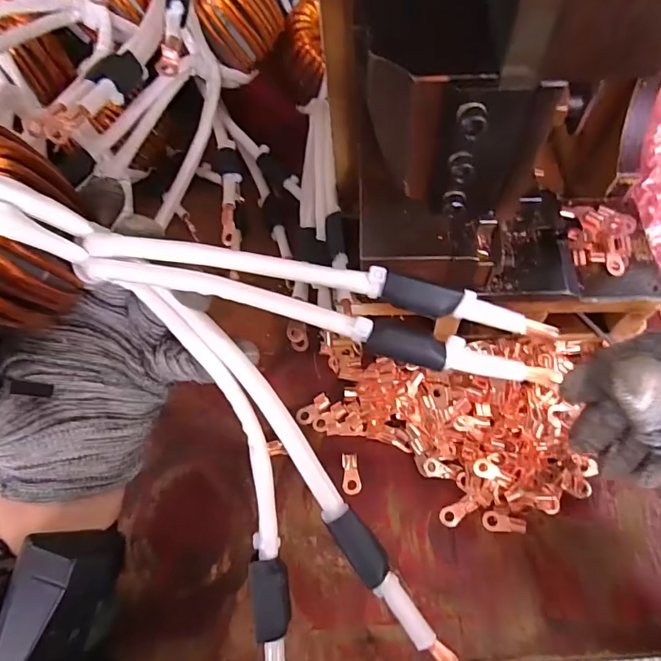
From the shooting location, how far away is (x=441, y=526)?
265mm

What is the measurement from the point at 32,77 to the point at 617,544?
1.622 feet

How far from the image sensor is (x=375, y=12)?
170mm

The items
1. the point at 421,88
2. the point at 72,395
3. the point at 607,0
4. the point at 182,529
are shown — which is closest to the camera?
the point at 607,0

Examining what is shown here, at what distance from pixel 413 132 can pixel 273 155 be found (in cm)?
25.2

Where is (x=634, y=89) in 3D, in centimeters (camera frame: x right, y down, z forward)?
(19.0, -15.0, 27.1)

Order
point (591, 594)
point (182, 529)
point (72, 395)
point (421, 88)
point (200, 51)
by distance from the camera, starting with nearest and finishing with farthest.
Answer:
point (421, 88), point (72, 395), point (591, 594), point (182, 529), point (200, 51)

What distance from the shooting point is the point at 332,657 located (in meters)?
0.241

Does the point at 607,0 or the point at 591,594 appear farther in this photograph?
the point at 591,594

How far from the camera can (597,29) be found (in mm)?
134

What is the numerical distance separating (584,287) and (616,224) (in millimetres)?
52

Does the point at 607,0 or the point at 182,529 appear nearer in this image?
the point at 607,0

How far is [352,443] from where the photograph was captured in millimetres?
292

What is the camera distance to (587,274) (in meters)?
0.270

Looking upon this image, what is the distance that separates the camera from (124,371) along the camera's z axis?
22.3 centimetres

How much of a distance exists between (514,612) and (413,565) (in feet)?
0.201

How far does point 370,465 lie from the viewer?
0.933 feet

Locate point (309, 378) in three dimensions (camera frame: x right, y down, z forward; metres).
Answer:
(-0.014, 0.035, 0.320)

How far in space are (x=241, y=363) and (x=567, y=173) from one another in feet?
1.075

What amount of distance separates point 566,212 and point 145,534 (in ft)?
1.127

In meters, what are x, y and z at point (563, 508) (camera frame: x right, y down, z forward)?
(0.147, 0.112, 0.263)

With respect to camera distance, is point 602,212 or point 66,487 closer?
point 66,487

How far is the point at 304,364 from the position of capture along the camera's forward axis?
32.5 centimetres
